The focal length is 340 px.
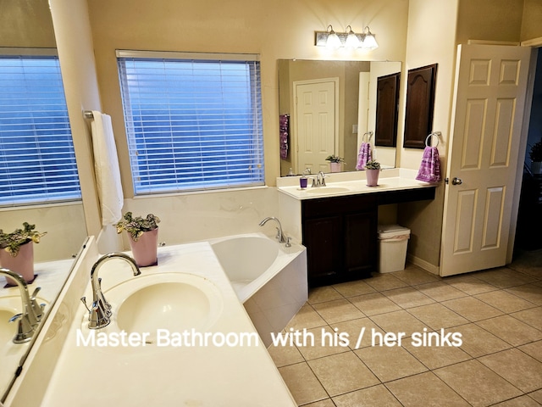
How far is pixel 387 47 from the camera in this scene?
128 inches

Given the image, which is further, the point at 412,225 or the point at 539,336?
the point at 412,225

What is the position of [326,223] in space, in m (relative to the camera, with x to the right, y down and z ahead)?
(0.48, 0.17, 2.89)

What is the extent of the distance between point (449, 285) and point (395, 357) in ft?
4.17

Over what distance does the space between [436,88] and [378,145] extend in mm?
729

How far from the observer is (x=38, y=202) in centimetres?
109

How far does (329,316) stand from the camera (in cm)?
256

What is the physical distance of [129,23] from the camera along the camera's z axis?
8.50 feet

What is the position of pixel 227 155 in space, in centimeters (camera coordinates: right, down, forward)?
(-40, -44, 307)

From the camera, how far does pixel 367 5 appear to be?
312 centimetres

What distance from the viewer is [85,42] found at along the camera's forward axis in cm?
221

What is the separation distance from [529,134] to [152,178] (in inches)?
176

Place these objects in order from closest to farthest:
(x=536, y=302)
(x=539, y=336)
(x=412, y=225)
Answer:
1. (x=539, y=336)
2. (x=536, y=302)
3. (x=412, y=225)

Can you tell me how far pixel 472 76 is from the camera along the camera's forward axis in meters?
2.79

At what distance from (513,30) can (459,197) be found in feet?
5.02

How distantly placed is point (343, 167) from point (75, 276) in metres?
2.65

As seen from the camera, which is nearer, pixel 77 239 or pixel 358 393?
pixel 77 239

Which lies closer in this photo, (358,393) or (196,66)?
(358,393)

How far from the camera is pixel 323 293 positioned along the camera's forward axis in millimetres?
2910

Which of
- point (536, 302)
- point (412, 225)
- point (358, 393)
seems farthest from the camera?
point (412, 225)

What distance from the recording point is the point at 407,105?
331 centimetres

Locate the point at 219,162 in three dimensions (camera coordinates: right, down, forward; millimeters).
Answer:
(-468, -375, 3064)

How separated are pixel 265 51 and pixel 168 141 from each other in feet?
3.79
